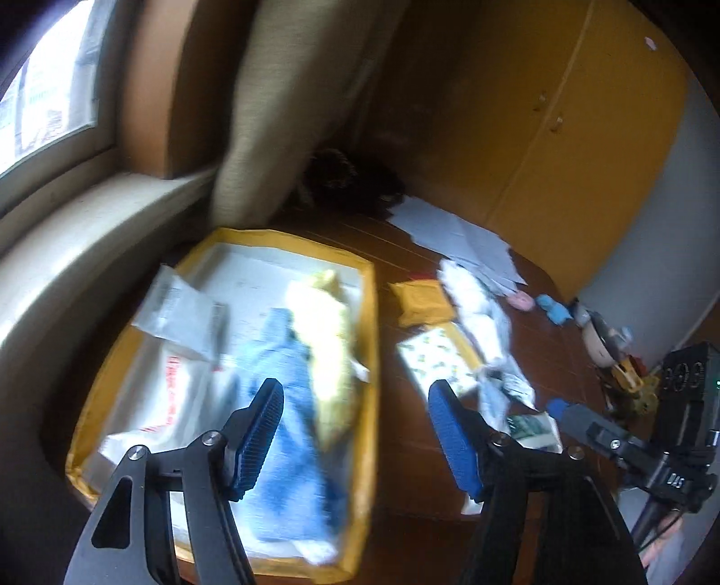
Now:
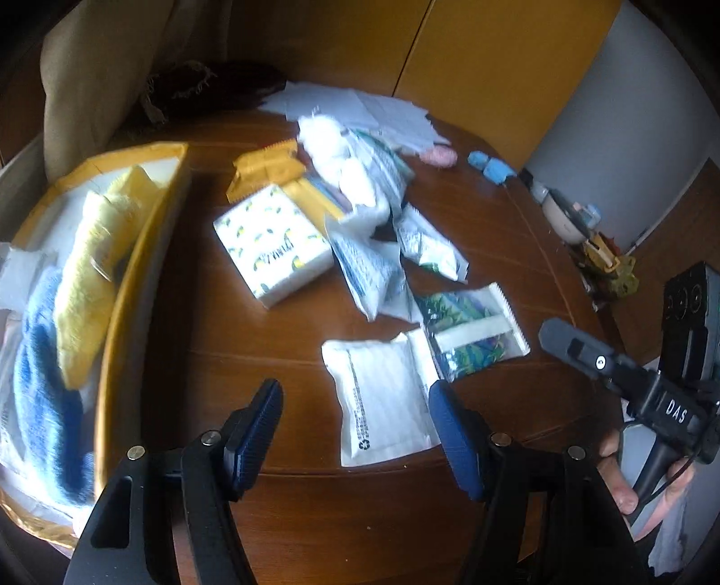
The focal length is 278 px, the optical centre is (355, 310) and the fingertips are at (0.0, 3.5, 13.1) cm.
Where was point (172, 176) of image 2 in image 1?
[370, 294]
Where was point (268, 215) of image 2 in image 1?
[440, 351]
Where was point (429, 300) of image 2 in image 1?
[512, 419]
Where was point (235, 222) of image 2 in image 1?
[417, 350]
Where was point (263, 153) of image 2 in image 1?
[420, 288]
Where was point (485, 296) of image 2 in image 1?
[543, 419]
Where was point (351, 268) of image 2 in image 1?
[490, 400]
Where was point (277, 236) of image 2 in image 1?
[448, 368]
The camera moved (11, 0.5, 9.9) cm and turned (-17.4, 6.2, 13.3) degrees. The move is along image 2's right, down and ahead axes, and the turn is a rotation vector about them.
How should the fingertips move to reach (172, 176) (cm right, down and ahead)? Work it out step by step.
Match in image 1: (370, 294)
Lens distortion: too large to triangulate
Estimated depth ~ 15.2 cm
Right of the camera ~ -13.3 cm
Down from the camera ~ -9.8 cm
Offset = (right, down, depth) - fingertips = (-13.3, -9.8, 15.2) - (0.0, 3.5, 13.1) = (-13.3, -13.3, 2.1) cm
Would closing now pinch that exact spot? no
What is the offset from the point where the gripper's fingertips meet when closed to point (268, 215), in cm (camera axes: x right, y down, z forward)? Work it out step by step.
Match in image 1: (440, 351)
Lens distortion: too large to triangulate
Estimated depth ~ 16.8 cm
Right of the camera ~ -5.7 cm
Down from the camera ~ -6.2 cm
Offset = (right, down, depth) - fingertips = (-5.7, -6.2, 16.8) - (0.0, 3.5, 13.1) = (-5.7, -9.7, 3.7) cm
Would closing now pinch that exact spot? no
